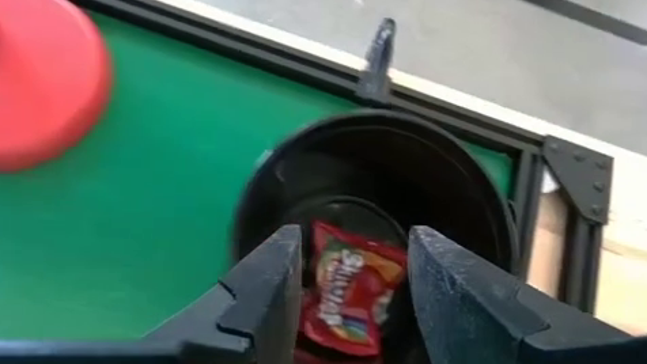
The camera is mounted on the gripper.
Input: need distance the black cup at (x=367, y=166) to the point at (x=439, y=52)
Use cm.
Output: 119.3 cm
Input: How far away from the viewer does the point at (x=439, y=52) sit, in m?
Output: 1.374 m
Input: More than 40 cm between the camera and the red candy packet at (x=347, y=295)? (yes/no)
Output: No
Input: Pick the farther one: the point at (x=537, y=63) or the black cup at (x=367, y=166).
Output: The point at (x=537, y=63)
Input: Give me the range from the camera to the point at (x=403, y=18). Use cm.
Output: 140.1 cm
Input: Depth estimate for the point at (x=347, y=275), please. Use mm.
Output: 300 mm
